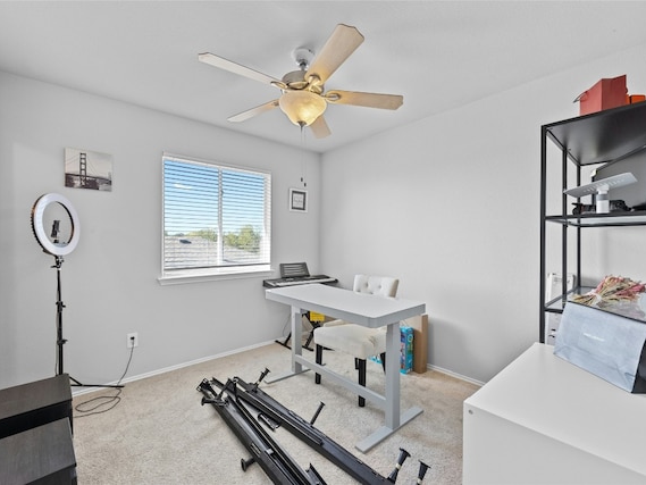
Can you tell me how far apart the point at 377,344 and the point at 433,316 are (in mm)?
990

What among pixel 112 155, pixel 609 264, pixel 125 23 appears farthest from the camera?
pixel 112 155

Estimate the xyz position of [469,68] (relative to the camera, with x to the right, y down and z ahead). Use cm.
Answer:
(105, -124, 224)

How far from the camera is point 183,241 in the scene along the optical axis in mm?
3185

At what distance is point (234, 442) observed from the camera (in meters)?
1.96

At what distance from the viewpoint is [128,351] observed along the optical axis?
2.79 m

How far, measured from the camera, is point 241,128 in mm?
3425

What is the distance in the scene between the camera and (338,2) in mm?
1620

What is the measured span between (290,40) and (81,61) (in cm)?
150

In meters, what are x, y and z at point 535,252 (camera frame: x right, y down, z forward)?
(1.64, 0.08, 2.43)

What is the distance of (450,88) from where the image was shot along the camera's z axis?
252cm

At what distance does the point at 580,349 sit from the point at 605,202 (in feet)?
2.10

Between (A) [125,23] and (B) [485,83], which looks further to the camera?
(B) [485,83]

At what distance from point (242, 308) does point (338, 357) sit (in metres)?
1.21

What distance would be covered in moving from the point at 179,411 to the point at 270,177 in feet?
8.59

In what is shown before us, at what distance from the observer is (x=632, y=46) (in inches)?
78.7

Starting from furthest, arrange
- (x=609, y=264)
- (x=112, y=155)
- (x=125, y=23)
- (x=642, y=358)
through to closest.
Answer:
(x=112, y=155) > (x=609, y=264) > (x=125, y=23) > (x=642, y=358)

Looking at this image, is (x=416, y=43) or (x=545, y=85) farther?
(x=545, y=85)

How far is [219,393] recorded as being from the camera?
2411 millimetres

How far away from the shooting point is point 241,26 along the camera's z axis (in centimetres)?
179

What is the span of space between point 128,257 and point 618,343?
10.7 ft

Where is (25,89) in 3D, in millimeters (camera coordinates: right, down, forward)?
(-2269, -1168, 2316)

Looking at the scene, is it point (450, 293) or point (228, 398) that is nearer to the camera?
point (228, 398)
